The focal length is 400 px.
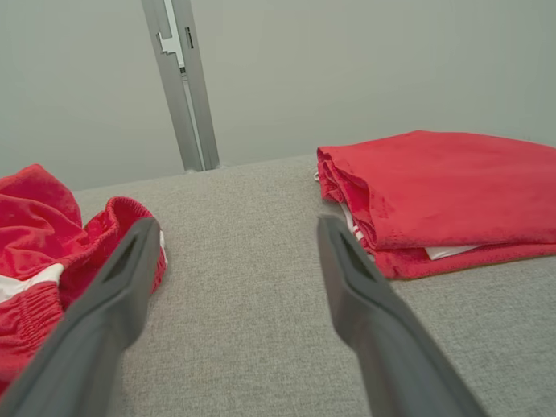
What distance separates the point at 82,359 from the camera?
0.065 metres

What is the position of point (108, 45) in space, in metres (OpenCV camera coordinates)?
(-0.298, -0.288, 0.658)

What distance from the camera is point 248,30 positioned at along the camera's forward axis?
26.98 inches

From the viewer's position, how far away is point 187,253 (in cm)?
32.8

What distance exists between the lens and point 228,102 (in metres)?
0.743

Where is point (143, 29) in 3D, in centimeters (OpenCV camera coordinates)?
(-23.2, -31.1, 65.5)

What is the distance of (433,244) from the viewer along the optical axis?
0.287 m

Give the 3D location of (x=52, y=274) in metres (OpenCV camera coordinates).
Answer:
(-0.118, 0.035, 0.197)

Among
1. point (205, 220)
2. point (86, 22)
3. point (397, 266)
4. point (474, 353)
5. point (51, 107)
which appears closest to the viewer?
point (474, 353)

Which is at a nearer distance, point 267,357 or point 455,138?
point 267,357

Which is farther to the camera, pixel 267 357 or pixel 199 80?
pixel 199 80

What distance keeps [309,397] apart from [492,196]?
212 millimetres

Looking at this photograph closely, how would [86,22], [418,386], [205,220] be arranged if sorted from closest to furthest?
1. [418,386]
2. [205,220]
3. [86,22]

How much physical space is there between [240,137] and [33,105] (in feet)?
1.308

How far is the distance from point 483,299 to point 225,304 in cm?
16.6

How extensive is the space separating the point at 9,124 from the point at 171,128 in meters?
0.315

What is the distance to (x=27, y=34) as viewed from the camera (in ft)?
2.059

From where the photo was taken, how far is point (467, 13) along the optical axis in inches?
28.30

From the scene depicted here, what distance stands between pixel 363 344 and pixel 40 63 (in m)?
0.777

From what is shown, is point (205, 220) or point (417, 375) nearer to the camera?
point (417, 375)

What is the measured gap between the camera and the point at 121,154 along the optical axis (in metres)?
0.760

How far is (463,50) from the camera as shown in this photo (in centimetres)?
75.2

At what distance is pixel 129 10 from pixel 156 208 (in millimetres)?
428
